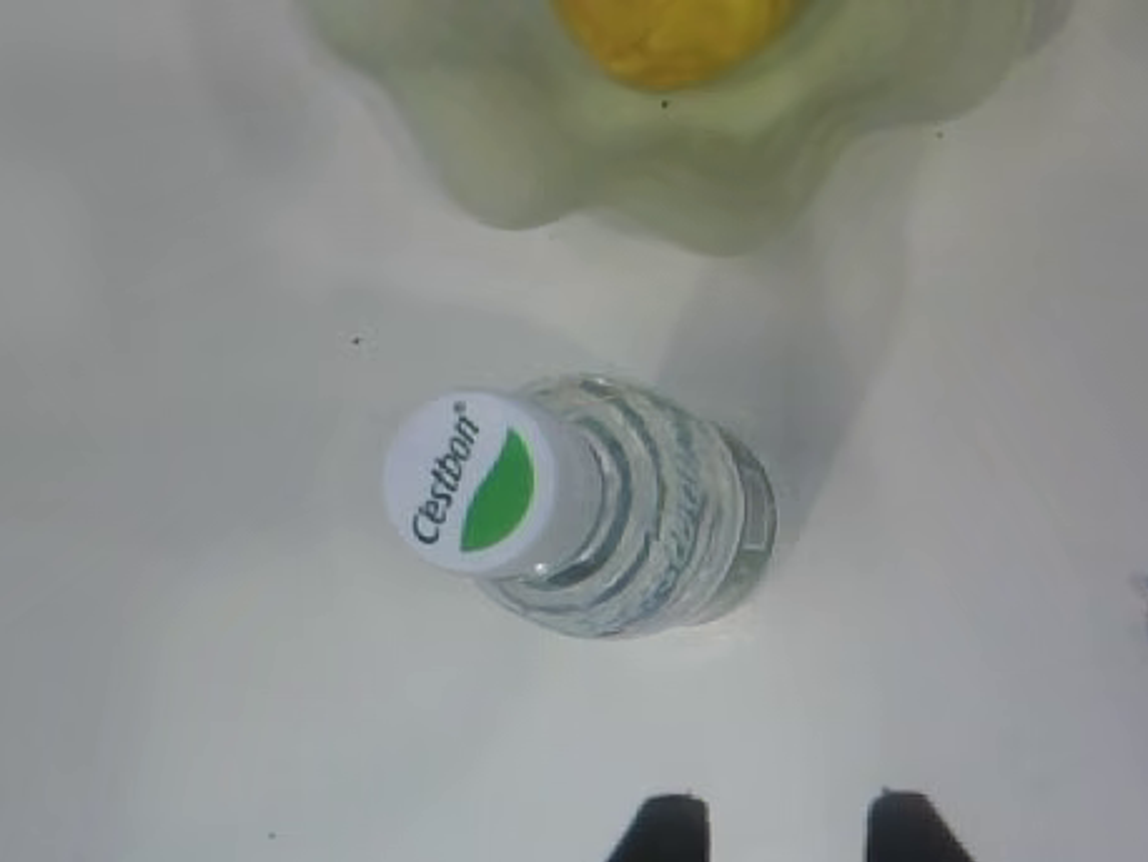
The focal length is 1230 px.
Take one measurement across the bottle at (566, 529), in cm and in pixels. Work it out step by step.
Physical span ≈ 5.4 cm
Edge pixels: (524, 614), (637, 388)
Apparent span = sqrt((637 - 524)^2 + (614 - 388)^2) = 253 px
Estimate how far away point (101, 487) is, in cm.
41.7
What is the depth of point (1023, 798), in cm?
36.4
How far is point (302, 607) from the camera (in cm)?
40.4
